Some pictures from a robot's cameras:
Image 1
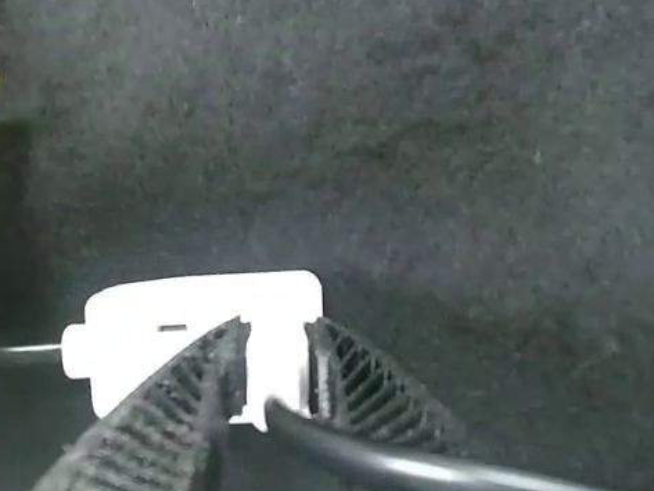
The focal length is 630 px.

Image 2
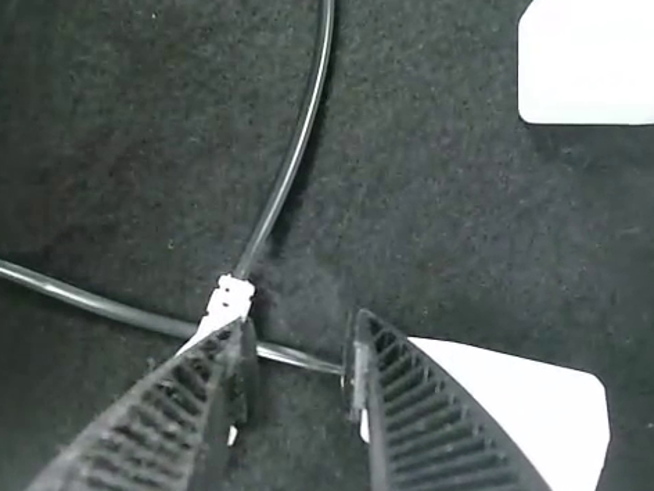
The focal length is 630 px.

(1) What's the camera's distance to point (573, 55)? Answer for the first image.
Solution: 12.7 cm
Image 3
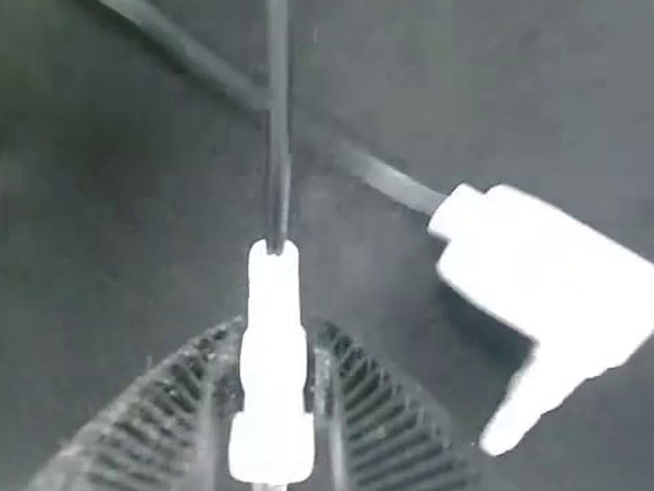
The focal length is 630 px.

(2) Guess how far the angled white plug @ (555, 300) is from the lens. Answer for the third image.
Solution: 15.2 cm
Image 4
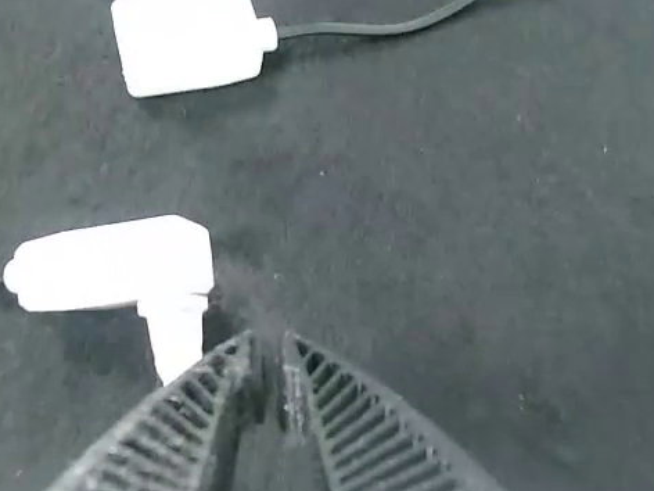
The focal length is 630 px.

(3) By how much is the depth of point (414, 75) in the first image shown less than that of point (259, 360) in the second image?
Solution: 2.8 cm
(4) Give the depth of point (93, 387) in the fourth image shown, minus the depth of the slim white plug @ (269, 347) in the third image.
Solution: 5.7 cm
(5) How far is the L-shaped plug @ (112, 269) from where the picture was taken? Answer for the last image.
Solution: 16.4 cm
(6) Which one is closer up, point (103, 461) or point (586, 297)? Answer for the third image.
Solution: Point (103, 461)
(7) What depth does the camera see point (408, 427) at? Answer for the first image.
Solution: 9.9 cm
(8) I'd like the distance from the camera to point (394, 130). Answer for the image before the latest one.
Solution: 17.0 cm
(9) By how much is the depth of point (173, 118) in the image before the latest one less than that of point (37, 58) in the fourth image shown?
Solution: 4.6 cm
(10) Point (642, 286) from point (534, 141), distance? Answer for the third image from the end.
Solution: 4.5 cm
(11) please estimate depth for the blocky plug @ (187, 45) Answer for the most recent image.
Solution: 20.9 cm
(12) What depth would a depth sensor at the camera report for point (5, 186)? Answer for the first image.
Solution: 14.7 cm
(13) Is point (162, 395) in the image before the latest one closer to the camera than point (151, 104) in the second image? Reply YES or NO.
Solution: YES
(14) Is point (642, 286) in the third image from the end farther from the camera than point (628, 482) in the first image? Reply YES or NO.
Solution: YES
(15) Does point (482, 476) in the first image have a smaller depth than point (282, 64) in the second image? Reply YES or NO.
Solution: YES
